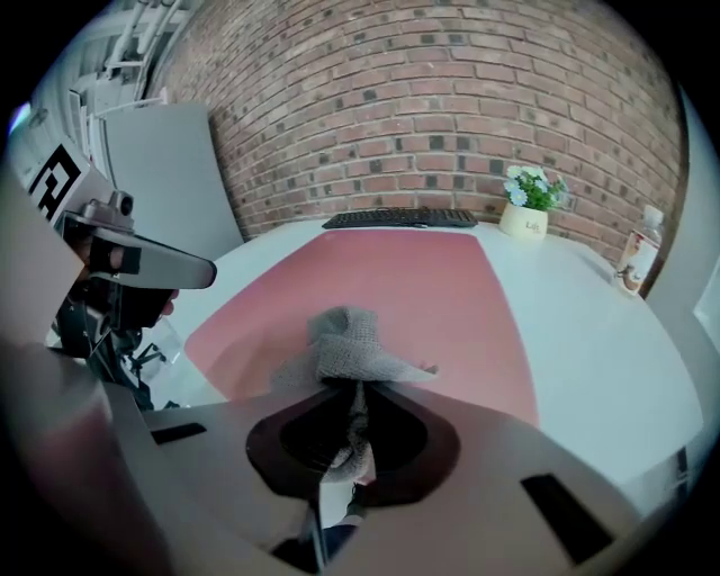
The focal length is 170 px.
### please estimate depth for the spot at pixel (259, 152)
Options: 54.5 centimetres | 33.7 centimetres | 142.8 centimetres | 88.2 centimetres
54.5 centimetres

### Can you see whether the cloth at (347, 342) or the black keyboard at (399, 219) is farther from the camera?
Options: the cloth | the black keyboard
the black keyboard

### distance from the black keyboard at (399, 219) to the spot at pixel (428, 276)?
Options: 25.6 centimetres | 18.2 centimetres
25.6 centimetres

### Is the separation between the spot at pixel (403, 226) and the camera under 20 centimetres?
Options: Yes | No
No

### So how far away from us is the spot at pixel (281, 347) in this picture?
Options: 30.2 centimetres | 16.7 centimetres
16.7 centimetres

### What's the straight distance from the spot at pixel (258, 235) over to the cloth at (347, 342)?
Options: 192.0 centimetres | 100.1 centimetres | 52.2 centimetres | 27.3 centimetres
100.1 centimetres

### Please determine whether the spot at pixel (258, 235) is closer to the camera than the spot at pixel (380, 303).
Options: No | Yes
No

